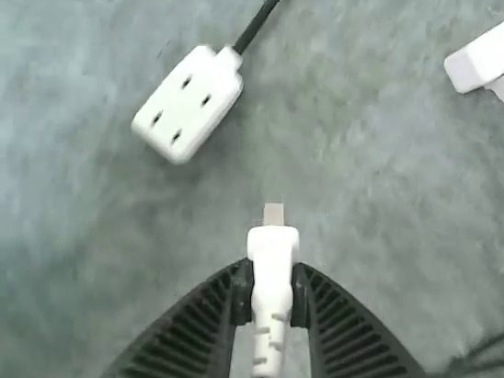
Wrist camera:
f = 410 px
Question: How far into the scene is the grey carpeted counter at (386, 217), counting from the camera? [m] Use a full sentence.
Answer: The grey carpeted counter at (386, 217) is at a depth of 0.226 m.

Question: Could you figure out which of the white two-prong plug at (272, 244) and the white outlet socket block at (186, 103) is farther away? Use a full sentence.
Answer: Comparing how far the white two-prong plug at (272, 244) and the white outlet socket block at (186, 103) are from the camera, the farther is the white outlet socket block.

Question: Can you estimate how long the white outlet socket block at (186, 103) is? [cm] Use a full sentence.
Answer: Physically, the white outlet socket block at (186, 103) is about 5.9 cm in length.

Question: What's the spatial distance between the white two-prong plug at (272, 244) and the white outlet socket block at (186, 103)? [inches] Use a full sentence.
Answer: The Euclidean distance from the white two-prong plug at (272, 244) to the white outlet socket block at (186, 103) measures 4.0 in.

